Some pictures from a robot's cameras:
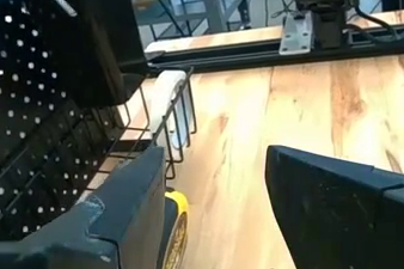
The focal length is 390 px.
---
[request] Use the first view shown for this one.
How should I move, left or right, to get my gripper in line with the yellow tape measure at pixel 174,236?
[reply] Confirmed: left.
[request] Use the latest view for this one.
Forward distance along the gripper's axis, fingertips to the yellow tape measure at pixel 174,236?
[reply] 12.3 cm more.
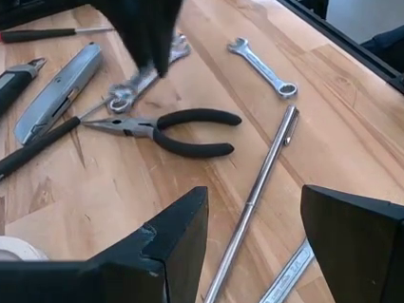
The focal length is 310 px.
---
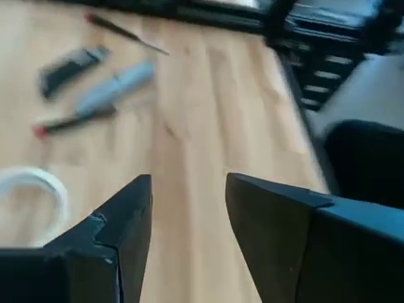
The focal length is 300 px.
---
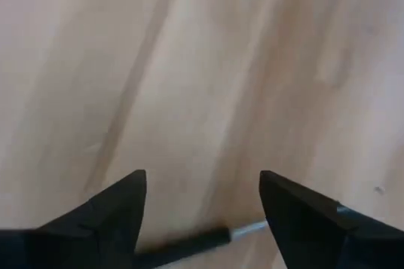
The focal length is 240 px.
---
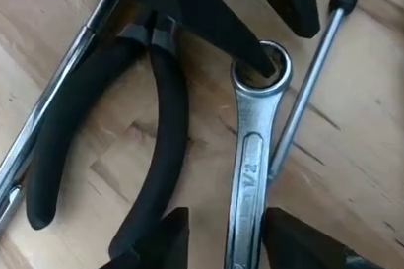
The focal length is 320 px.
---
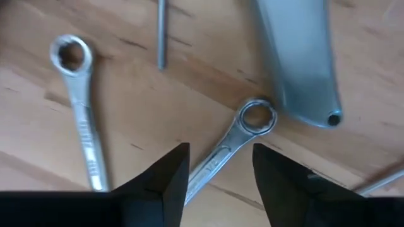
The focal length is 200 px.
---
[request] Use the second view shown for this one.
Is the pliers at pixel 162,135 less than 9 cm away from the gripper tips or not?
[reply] no
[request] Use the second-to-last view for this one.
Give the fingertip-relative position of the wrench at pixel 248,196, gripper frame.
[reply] Roughly 0.4 cm right, 1.2 cm up and 0.8 cm back.
